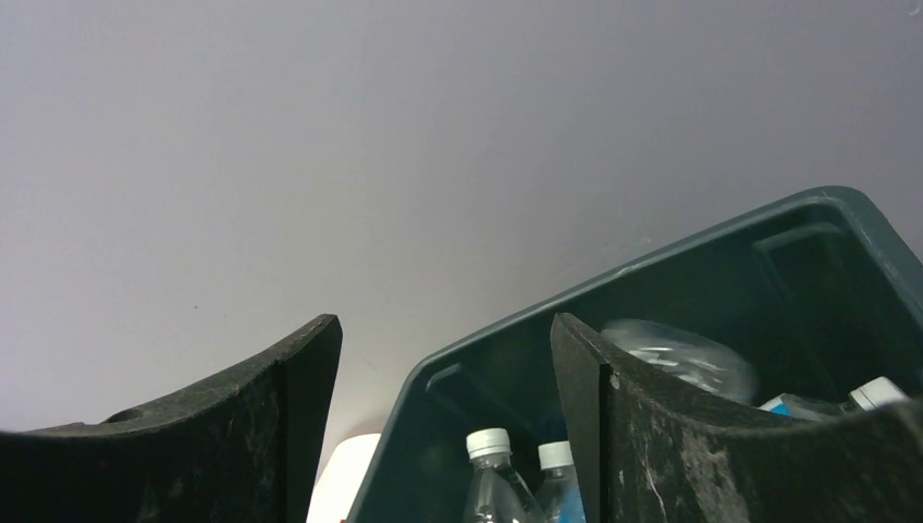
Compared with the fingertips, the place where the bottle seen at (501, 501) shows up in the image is lower.
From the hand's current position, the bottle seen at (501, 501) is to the right.
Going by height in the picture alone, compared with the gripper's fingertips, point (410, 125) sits higher.
